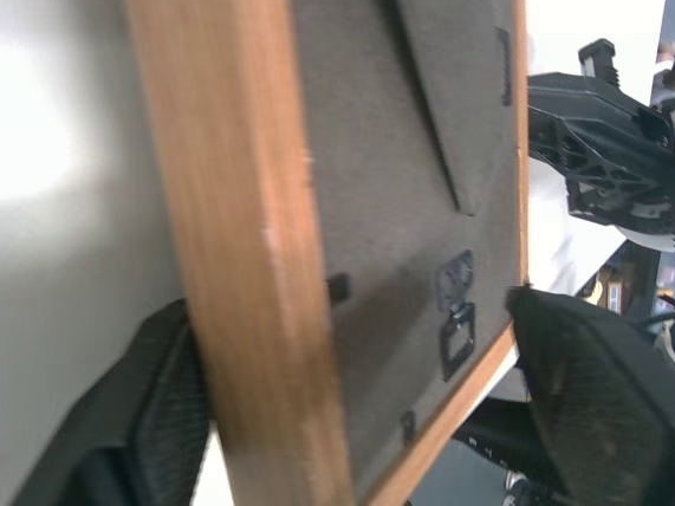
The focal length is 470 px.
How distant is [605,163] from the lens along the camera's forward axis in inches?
5.94

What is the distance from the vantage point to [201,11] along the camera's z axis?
0.201ft

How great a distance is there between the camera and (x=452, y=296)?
113mm

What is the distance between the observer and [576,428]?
76mm

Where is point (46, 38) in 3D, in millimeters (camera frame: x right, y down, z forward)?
(-47, -35, 75)

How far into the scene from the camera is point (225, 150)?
0.064m

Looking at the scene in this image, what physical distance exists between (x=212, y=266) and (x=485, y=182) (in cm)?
7.7

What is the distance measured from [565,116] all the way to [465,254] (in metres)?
0.064

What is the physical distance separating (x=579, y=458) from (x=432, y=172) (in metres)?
0.060

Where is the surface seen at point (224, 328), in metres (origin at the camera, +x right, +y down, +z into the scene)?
(-0.017, 0.012, 0.072)

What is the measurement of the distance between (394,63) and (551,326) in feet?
0.182

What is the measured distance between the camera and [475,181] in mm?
113

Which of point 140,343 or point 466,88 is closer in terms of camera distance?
point 140,343

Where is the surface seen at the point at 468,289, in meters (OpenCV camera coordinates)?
(0.034, 0.009, 0.121)

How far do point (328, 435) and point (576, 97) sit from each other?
13.3 centimetres

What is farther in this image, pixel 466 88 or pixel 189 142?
pixel 466 88

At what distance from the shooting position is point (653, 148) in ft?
0.518

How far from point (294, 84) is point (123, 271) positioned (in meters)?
0.049

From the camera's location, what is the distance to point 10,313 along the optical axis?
0.248 ft

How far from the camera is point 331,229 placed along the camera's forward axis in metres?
0.075
